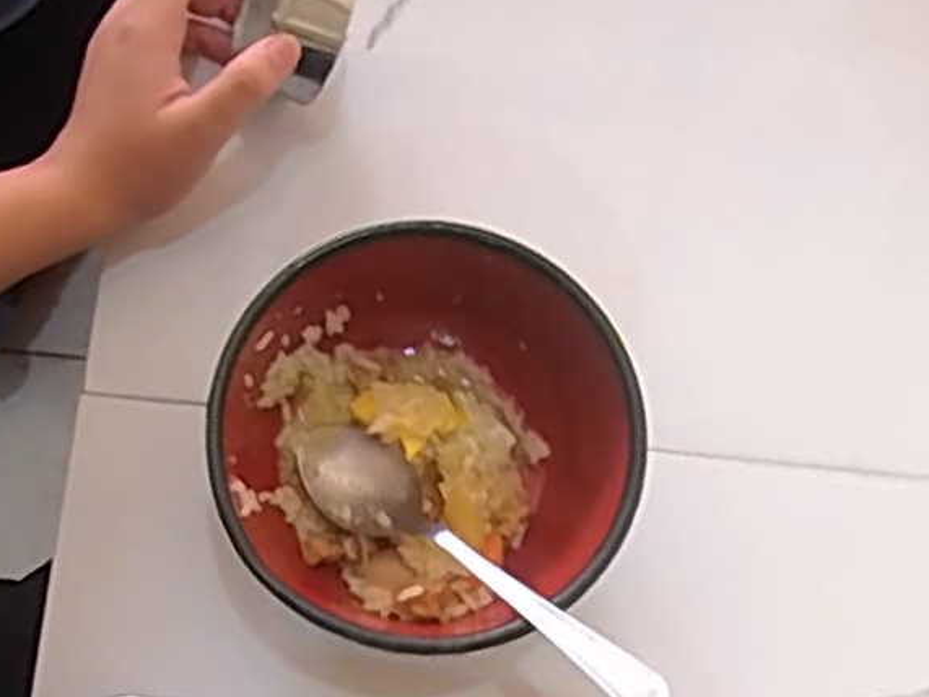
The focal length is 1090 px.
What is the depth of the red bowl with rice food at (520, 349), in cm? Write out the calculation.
Edge pixels: (205, 434), (648, 434)
Actual span ~ 16.2 cm
Apparent span = 648 - 205 = 443 px
Depth = focal length * actual span / apparent span = 1090 * 16.2 / 443 = 39.9 cm
